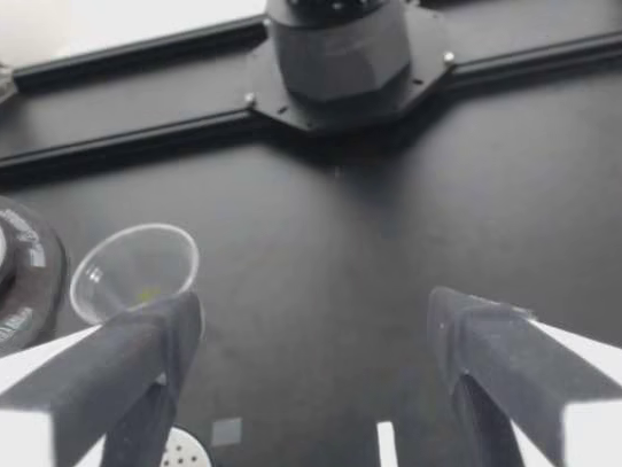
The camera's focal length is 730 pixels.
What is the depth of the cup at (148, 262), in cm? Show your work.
True size ≈ 9.3 cm
Endpoints: (71, 289), (197, 246)
Size in the image = sqrt((197 - 71)^2 + (289 - 246)^2) = 133 px
Depth = focal length * true size / size in the image = 730 * 9.3 / 133 = 51.0 cm
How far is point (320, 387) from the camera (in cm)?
50.0
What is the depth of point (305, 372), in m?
0.510
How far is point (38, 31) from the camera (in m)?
0.878
